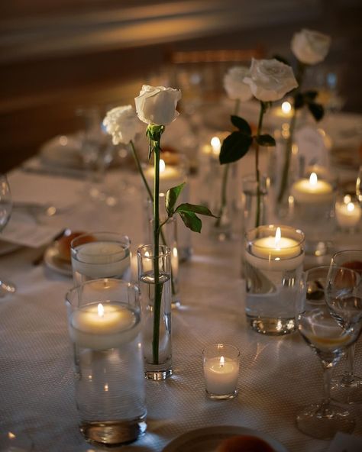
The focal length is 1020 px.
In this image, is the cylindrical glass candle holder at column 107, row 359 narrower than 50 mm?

no

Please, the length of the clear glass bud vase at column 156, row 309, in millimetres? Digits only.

165

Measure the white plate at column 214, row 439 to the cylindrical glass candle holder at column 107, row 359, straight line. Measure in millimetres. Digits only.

147

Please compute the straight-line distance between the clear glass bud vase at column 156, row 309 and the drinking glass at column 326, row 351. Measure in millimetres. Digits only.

218

